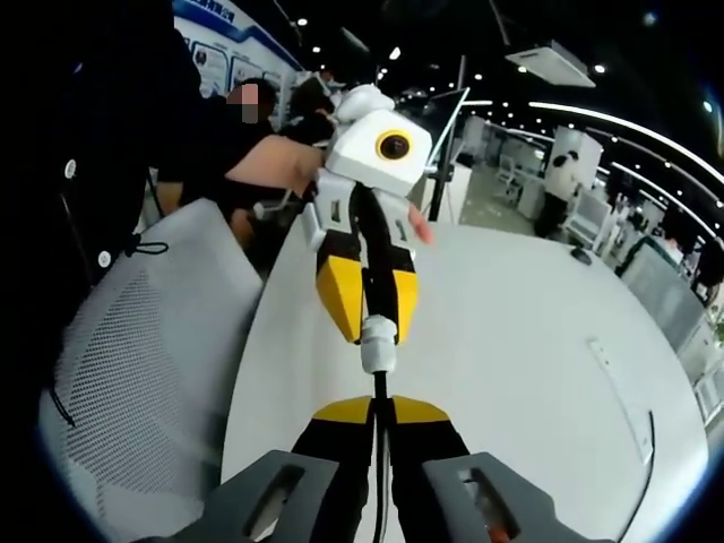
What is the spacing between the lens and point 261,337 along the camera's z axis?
0.28 meters

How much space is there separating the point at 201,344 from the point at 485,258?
1.835ft

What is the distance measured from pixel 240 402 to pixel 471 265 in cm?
47.4

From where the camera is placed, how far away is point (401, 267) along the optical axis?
0.535ft

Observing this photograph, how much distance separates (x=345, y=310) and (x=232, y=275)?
26.0 cm

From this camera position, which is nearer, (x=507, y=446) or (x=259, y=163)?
(x=507, y=446)

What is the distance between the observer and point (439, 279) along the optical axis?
0.42 meters

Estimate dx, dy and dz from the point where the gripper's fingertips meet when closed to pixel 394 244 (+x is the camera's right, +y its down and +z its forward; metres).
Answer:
(0.012, -0.088, 0.047)

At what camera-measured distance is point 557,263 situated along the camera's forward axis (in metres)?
0.56

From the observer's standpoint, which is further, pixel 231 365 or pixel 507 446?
pixel 231 365

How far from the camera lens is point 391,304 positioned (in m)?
0.15

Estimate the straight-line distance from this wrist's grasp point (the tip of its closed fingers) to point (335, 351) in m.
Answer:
0.16

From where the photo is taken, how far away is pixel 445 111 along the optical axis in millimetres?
517

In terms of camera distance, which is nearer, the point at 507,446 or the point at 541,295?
the point at 507,446

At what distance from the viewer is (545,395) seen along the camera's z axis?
0.24 m

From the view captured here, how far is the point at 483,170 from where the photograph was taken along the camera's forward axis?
425.3cm

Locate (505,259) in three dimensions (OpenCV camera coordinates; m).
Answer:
(0.326, -0.054, 0.521)

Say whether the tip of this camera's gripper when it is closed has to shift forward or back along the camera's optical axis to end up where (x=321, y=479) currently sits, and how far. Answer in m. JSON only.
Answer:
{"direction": "back", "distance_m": 0.079}

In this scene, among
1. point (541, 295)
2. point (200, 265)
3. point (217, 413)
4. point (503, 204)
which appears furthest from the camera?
point (503, 204)

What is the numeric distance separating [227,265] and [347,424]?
306mm

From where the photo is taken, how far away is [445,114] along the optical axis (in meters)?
0.51

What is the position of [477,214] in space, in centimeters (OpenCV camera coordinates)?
(142.6, -90.3, 291.2)

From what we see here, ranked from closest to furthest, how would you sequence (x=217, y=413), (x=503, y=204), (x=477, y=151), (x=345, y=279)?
(x=345, y=279) < (x=217, y=413) < (x=503, y=204) < (x=477, y=151)

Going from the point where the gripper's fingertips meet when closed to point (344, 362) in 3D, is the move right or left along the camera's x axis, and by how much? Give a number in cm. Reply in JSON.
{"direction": "left", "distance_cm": 3.6}

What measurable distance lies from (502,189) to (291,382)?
15.698 ft

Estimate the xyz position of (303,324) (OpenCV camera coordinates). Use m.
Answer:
(-0.090, 0.057, 0.309)

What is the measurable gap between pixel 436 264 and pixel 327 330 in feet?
0.86
